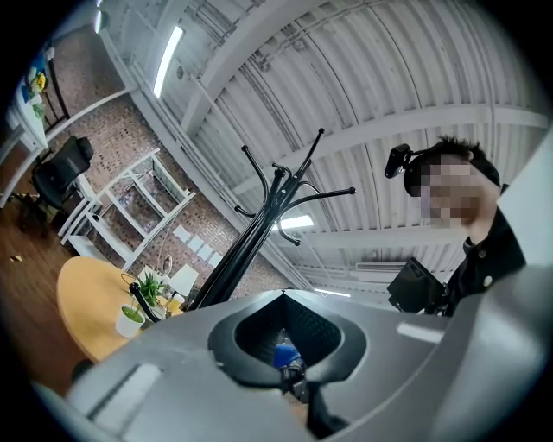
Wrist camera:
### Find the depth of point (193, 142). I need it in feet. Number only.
7.8

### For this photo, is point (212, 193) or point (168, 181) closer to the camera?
point (168, 181)

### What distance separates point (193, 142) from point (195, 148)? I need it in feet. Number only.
2.4

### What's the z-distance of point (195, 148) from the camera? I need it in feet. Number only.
6.6

